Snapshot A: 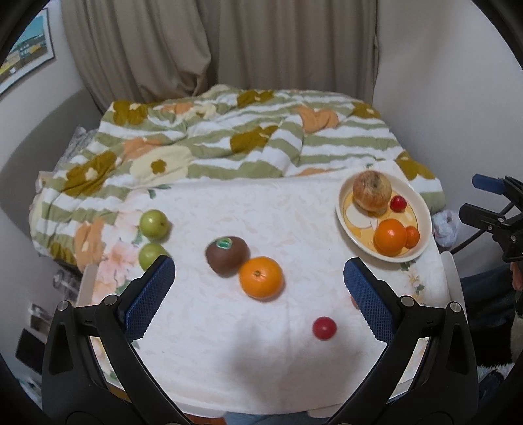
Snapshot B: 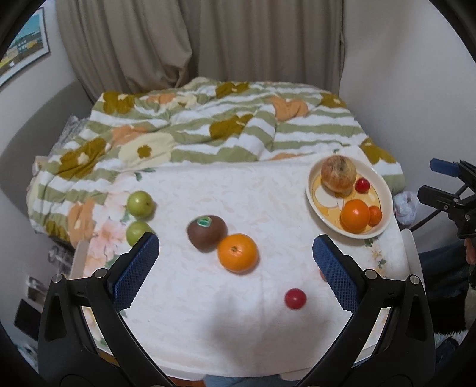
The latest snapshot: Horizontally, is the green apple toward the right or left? left
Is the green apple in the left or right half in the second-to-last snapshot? left
